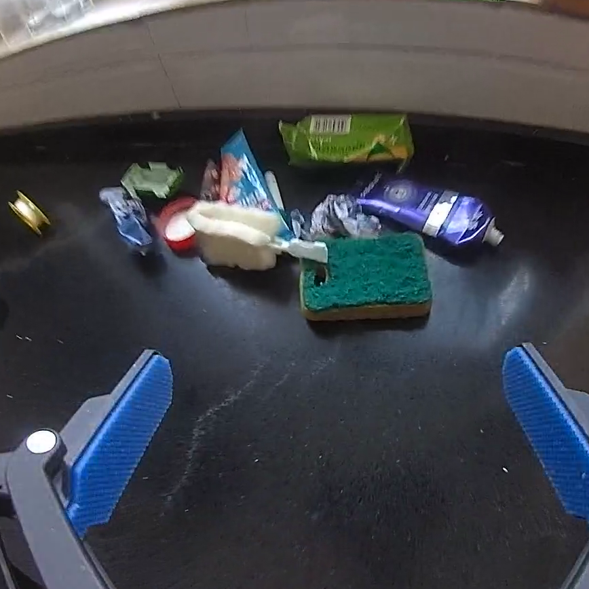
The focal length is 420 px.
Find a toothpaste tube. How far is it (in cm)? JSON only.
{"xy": [452, 217], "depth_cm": 35.8}
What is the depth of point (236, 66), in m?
0.393
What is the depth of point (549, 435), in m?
0.083
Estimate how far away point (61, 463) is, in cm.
6.2
